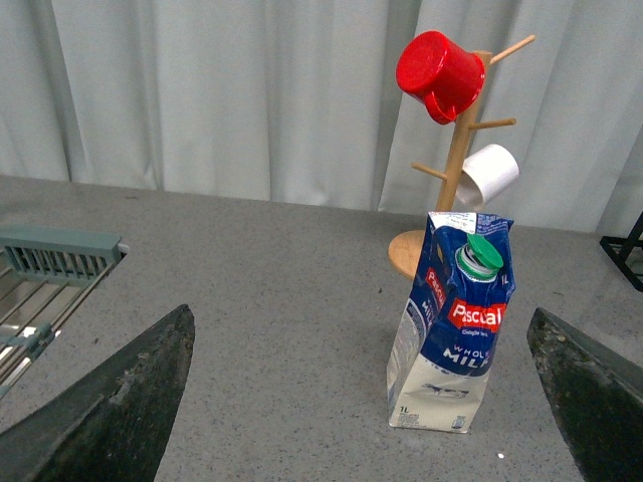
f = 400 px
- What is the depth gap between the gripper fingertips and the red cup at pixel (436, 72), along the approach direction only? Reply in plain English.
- Approximately 348 millimeters.
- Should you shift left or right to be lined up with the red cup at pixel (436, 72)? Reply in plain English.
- Right, as far as I can tell.
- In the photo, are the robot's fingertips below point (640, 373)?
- No.
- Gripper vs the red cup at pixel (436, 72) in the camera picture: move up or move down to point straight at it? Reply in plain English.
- In the picture, up.
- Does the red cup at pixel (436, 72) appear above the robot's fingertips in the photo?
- Yes.
